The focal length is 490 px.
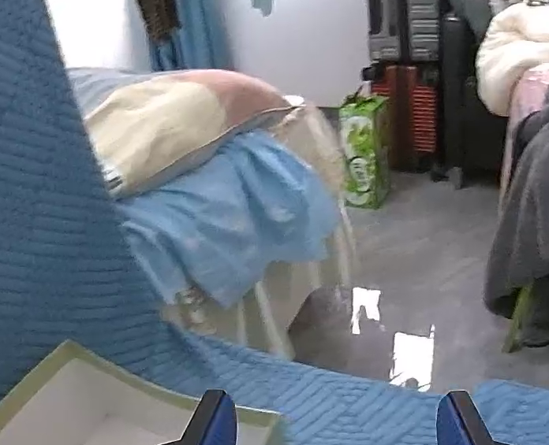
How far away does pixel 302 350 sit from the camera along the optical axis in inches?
42.81

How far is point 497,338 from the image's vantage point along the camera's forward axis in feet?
3.27

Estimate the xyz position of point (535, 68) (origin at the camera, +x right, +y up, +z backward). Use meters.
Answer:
(0.584, 0.372, -0.960)

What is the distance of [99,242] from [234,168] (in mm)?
282

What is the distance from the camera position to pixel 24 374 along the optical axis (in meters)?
0.40

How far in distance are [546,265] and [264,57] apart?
80.03 inches

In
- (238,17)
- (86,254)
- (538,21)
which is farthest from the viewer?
(238,17)

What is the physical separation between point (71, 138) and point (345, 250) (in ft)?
2.39

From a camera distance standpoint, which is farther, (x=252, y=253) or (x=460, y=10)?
(x=460, y=10)

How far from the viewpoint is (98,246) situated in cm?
48.4

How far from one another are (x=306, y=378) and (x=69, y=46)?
2167 mm

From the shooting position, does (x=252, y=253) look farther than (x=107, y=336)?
Yes

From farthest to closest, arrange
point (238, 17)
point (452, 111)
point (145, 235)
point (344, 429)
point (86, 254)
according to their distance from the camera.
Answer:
1. point (238, 17)
2. point (452, 111)
3. point (145, 235)
4. point (86, 254)
5. point (344, 429)

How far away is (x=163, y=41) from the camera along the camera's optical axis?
176.5 centimetres

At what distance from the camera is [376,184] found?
1.57m

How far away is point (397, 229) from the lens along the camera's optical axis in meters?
1.48

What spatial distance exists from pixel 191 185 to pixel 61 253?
0.773 feet

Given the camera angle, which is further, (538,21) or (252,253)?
(538,21)

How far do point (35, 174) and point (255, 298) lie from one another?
1.539 ft

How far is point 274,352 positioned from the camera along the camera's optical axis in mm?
865

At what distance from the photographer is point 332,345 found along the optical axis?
1088 millimetres

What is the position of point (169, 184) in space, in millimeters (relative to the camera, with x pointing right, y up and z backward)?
(-138, 51, -626)

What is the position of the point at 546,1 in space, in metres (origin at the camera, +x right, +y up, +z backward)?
(0.685, 0.606, -1.032)
